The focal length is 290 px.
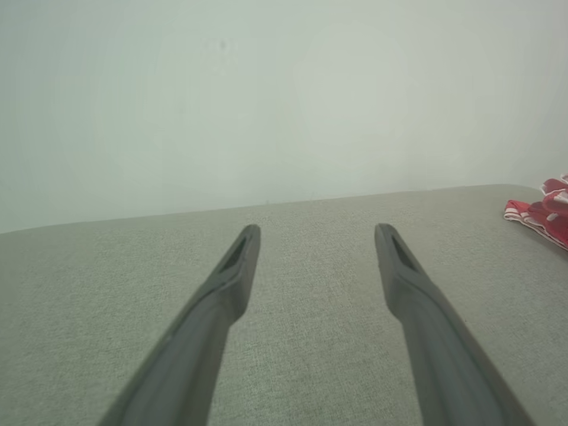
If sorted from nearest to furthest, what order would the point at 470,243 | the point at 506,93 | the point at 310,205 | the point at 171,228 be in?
the point at 470,243, the point at 171,228, the point at 310,205, the point at 506,93

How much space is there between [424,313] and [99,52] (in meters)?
0.633

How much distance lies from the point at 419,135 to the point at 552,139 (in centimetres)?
47.5

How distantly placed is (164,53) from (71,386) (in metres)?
0.519

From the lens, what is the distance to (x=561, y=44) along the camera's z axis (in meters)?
0.646

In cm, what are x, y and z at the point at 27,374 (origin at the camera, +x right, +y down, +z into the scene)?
(-18.8, 11.8, 21.1)

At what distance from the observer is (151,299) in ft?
0.896

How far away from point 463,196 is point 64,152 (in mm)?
746

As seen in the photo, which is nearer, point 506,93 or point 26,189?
point 26,189

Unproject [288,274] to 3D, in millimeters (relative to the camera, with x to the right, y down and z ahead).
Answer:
(5, 64, 297)

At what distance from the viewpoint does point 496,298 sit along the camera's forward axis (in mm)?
258

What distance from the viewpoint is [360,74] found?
0.598 metres

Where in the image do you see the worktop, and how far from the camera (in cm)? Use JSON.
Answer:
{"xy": [53, 283], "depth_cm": 30.0}

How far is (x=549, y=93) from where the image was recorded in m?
0.698

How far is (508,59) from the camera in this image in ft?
2.105

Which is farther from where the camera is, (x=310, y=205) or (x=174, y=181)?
(x=174, y=181)

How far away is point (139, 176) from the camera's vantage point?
59.7cm

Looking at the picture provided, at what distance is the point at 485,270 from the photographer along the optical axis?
11.63 inches
